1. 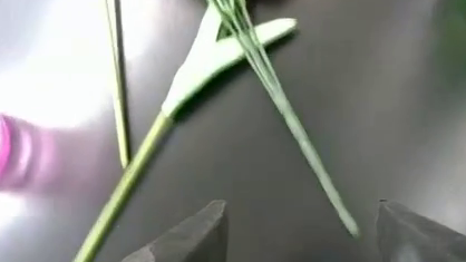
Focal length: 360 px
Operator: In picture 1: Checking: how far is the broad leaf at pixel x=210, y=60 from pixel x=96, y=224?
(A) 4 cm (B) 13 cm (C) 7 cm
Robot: (B)
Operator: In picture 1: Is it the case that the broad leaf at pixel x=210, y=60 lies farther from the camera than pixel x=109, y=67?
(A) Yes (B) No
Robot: (B)
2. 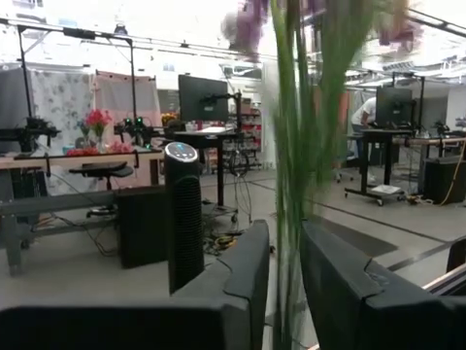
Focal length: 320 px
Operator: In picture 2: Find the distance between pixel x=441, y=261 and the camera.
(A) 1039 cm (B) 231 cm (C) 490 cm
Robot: (B)
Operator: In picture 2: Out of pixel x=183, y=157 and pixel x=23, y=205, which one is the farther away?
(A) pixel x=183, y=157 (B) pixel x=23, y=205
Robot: (B)
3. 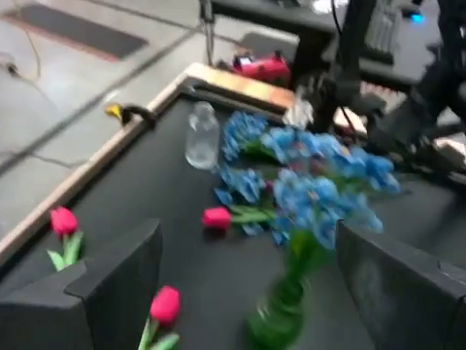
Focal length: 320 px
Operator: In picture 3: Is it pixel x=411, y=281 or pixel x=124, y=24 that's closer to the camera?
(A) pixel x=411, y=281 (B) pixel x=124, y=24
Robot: (A)
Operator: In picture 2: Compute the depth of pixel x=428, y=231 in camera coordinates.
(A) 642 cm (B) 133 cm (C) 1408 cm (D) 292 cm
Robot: (D)
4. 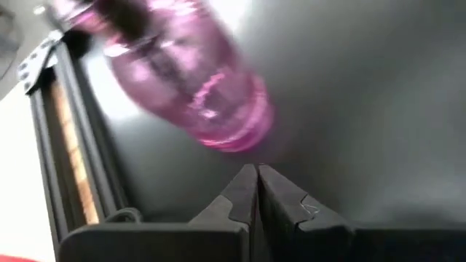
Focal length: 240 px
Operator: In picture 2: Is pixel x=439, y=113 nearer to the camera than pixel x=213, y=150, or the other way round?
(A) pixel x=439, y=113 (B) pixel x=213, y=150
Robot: (B)
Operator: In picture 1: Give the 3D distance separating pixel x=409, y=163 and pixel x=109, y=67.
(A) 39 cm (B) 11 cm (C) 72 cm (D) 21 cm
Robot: (D)
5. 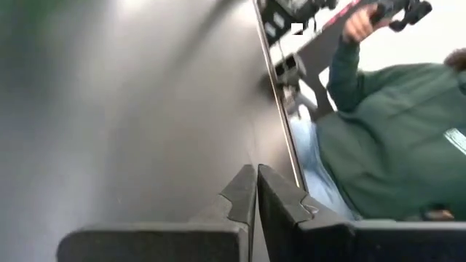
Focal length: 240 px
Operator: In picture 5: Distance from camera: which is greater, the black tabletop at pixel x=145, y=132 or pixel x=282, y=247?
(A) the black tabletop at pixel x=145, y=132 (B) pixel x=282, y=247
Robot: (A)
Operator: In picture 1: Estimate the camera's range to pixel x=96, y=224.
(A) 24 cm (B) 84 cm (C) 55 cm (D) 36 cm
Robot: (A)
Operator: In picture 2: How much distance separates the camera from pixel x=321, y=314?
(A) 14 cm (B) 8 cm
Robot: (B)
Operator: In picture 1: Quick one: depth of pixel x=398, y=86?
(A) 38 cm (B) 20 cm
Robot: (B)
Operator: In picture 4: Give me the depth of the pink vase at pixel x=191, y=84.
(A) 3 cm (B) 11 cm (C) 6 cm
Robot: (B)
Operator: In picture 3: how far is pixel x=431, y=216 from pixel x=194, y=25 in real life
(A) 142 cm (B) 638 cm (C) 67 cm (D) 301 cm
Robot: (D)
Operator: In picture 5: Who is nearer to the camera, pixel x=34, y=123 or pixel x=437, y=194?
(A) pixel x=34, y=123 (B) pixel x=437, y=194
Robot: (A)
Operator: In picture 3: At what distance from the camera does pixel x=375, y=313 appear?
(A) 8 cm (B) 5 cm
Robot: (A)
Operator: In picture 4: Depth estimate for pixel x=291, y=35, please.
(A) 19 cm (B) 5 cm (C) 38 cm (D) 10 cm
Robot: (A)
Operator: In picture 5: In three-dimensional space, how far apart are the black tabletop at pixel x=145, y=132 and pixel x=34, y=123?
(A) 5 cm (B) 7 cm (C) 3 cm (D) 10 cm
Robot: (B)
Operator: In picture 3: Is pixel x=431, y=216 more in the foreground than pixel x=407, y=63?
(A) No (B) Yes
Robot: (B)
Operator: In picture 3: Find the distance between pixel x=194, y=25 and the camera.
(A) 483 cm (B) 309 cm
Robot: (B)
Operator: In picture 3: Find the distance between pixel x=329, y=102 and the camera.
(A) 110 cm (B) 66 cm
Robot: (B)
